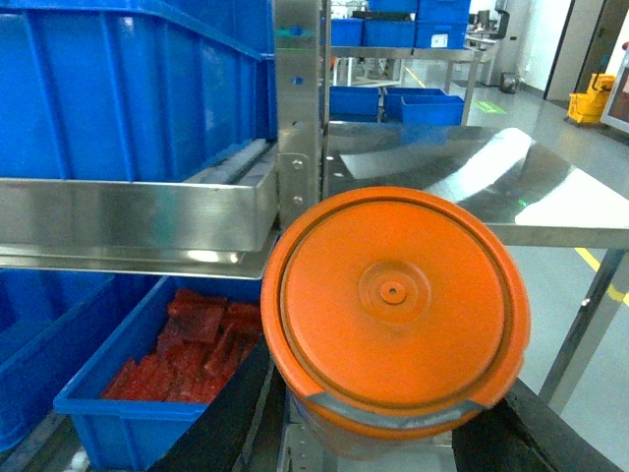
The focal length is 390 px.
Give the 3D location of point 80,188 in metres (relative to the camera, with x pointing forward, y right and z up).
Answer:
(0.368, -0.227, 0.053)

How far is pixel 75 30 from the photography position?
1.071 feet

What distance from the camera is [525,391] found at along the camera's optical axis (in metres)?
0.069

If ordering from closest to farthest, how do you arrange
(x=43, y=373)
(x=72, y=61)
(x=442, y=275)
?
(x=442, y=275) → (x=72, y=61) → (x=43, y=373)

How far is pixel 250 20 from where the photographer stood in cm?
75.2

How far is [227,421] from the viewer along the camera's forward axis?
64 mm

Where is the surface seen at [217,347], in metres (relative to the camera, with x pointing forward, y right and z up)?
(0.874, -0.231, -0.227)

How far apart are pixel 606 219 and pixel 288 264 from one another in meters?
0.733

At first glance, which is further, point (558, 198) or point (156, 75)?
point (558, 198)

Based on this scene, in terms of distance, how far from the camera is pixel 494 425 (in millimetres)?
69

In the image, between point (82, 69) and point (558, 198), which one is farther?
point (558, 198)

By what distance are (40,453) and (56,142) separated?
64.2cm

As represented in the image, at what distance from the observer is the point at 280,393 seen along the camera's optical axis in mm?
68

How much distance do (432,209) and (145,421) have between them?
27.77 inches

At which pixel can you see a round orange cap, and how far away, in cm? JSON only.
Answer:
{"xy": [392, 305], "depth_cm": 6.4}

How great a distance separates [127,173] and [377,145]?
2.264 feet

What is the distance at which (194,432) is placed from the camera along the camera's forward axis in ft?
0.210

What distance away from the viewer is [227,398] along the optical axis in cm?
6.8
